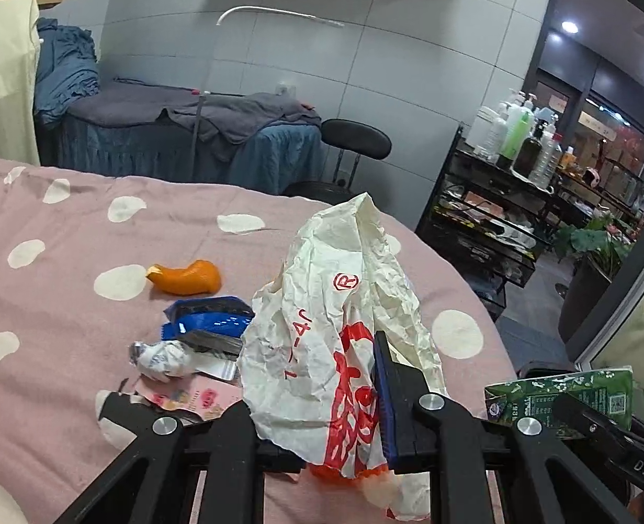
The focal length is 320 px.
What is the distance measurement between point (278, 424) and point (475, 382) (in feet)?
0.91

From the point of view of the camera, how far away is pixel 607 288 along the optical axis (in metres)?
1.33

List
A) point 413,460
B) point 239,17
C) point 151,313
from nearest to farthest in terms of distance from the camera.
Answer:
point 413,460 → point 151,313 → point 239,17

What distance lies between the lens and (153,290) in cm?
31.5

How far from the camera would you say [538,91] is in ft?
10.18

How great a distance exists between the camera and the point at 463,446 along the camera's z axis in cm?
5.8

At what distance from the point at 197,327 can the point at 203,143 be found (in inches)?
31.86

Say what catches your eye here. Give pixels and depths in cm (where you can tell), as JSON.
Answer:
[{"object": "blue wrapper", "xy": [208, 320], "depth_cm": 23.6}, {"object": "orange peel", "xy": [188, 278], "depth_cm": 31.0}, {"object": "pink spotted bedspread", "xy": [59, 406]}, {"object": "crumpled tissue", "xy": [161, 359], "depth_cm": 19.3}]

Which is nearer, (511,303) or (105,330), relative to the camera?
(105,330)

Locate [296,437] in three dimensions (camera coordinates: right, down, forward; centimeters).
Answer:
(-0.7, 4.4, 7.3)

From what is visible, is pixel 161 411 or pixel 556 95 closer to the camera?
pixel 161 411

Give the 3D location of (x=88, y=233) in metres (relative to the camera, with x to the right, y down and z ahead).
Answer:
(-0.342, -0.040, 0.377)

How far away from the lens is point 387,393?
83 mm

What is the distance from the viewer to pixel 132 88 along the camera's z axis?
144.8cm

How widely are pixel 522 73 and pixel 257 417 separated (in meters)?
1.45

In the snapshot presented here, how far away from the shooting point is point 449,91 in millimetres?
1131

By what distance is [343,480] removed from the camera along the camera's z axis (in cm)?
19.4

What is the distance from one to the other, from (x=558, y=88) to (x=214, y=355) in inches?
188.51
